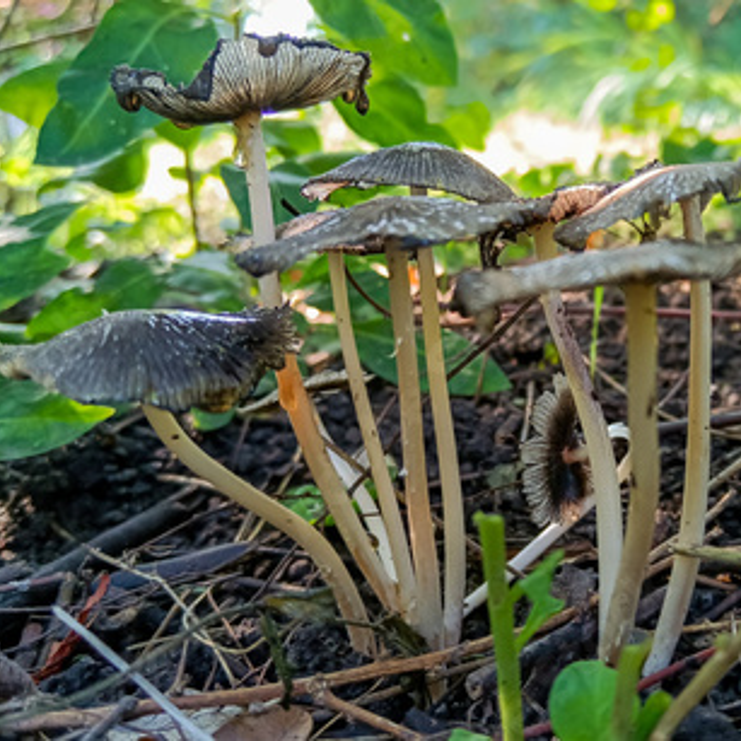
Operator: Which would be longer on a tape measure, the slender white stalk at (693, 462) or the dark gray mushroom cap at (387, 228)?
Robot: the slender white stalk
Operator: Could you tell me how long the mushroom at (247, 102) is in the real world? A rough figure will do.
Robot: around 8 centimeters
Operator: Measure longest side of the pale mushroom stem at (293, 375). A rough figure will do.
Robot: around 8 centimeters
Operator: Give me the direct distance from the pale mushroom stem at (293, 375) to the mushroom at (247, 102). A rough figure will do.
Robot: around 4 centimeters
